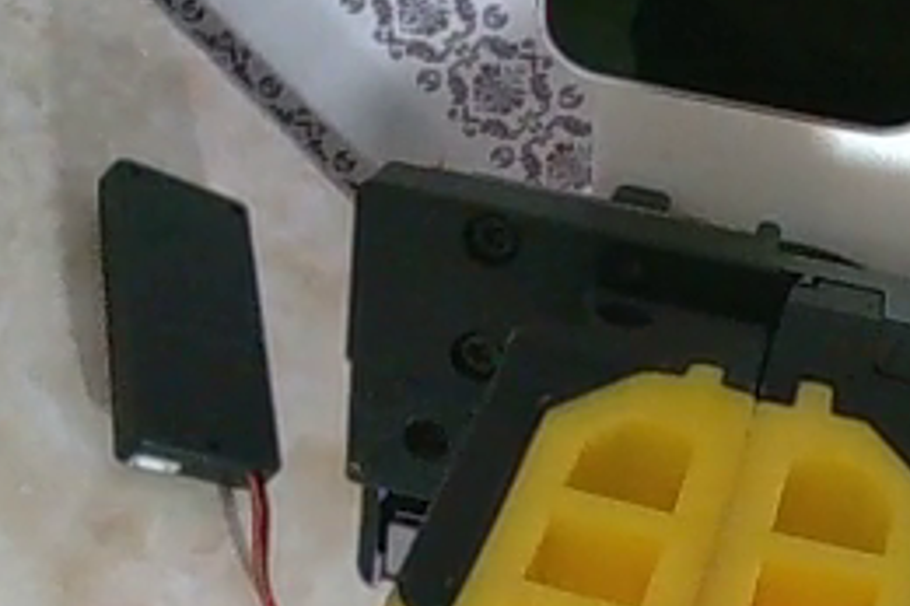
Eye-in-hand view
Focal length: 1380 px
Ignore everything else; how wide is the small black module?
approx. 6.6 cm
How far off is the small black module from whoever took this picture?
approx. 55.7 cm
